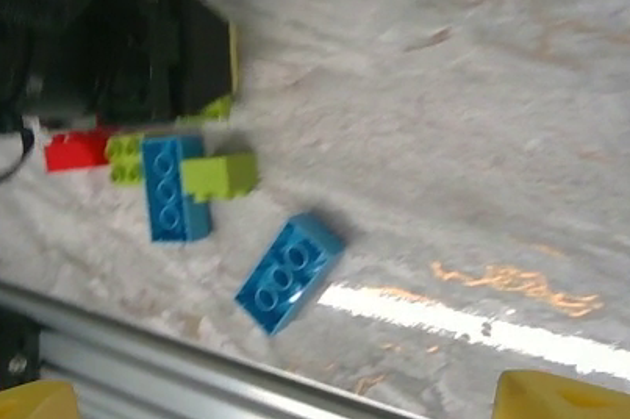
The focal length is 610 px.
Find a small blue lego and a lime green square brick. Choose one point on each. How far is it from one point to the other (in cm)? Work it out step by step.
Small blue lego: at (302, 254), depth ≈ 32.5 cm
Lime green square brick: at (225, 179), depth ≈ 33.3 cm
Gap in the image plane ≈ 5.7 cm
Depth gap = 33.3 - 32.5 = 0.8 cm
Straight-line distance = √(gap in the image plane² + depth gap²) = √(5.7² + 0.8²) = 5.8 cm
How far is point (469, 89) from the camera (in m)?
0.293
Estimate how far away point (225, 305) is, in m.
0.383
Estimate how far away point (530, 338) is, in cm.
29.1
